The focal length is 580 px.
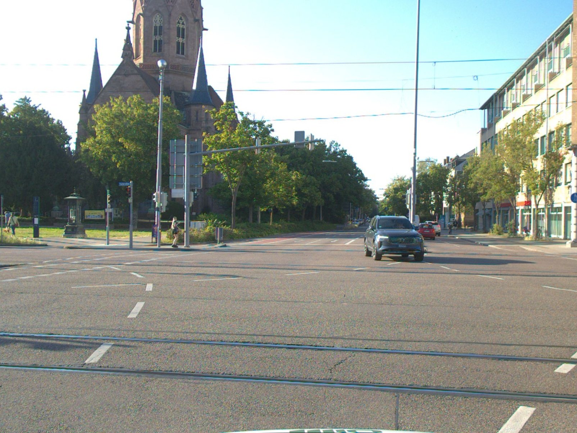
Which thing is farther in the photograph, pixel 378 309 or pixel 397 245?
pixel 397 245

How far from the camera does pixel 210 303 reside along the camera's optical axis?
399 inches

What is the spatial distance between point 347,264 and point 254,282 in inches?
287

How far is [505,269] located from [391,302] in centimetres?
1051

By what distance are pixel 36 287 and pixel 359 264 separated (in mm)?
11354

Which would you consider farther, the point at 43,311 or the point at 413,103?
the point at 413,103

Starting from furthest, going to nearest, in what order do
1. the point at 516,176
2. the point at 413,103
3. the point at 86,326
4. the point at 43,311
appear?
the point at 516,176, the point at 413,103, the point at 43,311, the point at 86,326

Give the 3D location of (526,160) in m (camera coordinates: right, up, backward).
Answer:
(22.09, 4.94, -53.36)

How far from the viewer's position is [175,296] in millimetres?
10935

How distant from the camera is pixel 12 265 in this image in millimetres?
17997

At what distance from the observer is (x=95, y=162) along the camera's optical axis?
2600 inches

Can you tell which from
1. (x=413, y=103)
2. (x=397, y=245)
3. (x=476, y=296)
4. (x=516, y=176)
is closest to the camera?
(x=476, y=296)

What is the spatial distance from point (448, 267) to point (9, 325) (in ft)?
48.1

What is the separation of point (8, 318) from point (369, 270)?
11591 mm

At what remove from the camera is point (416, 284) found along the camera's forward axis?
13728 millimetres

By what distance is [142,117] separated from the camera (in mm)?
65276

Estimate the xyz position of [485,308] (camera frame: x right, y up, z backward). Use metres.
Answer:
(3.34, -1.49, -9.79)

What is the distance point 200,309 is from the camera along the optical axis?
9473mm

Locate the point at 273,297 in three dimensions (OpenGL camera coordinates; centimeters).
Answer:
(-28, -145, -1105)

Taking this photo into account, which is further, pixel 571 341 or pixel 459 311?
pixel 459 311

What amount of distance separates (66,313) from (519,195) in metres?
70.4

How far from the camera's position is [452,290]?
493 inches

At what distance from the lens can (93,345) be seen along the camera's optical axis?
704cm
